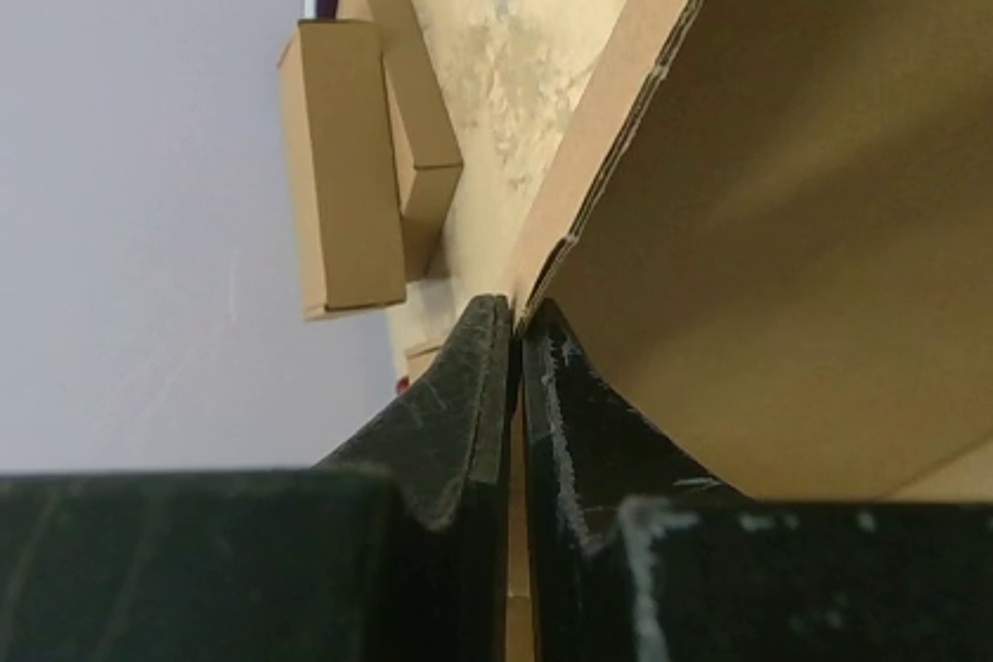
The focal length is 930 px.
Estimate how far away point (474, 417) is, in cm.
9.5
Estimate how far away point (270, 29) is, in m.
0.842
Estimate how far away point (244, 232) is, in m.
0.779
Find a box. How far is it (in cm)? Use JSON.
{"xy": [344, 183], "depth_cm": 56.6}
